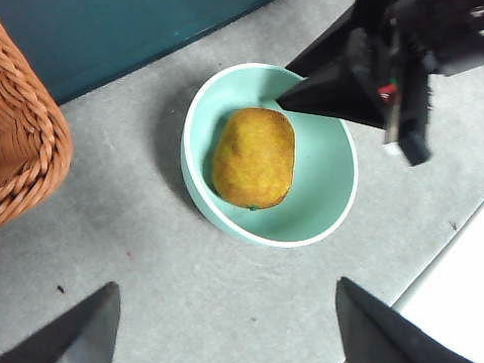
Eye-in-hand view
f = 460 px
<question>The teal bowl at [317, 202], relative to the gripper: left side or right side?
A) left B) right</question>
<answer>B</answer>
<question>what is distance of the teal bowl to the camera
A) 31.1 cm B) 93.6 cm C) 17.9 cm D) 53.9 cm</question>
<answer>A</answer>
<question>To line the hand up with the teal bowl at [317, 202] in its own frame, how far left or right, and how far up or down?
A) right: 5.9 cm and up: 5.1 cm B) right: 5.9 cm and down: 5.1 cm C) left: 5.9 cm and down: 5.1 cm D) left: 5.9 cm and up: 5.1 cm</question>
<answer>B</answer>
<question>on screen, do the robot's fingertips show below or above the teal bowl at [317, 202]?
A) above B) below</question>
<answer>B</answer>
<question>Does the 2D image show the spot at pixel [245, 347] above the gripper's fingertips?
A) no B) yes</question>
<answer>A</answer>
